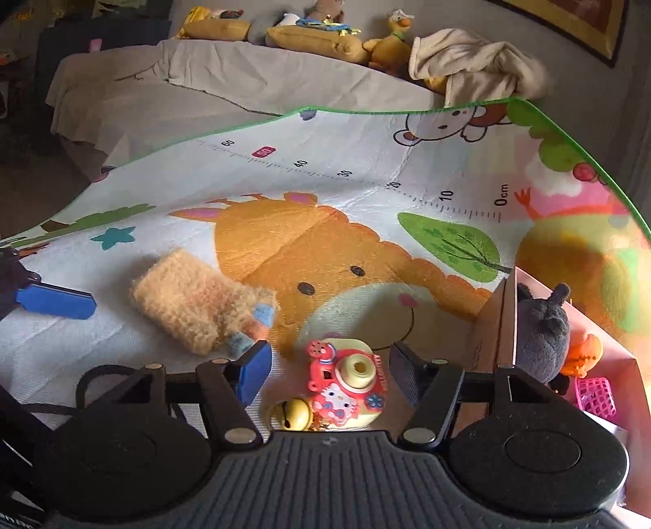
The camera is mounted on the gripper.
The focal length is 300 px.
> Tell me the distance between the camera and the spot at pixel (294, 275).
25 cm
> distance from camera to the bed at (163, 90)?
103 cm
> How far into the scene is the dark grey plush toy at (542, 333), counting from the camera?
18 cm
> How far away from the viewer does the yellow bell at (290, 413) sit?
14 cm
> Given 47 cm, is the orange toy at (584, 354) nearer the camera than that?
yes
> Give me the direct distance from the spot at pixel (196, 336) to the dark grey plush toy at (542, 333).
23 cm
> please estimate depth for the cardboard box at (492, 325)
21 cm
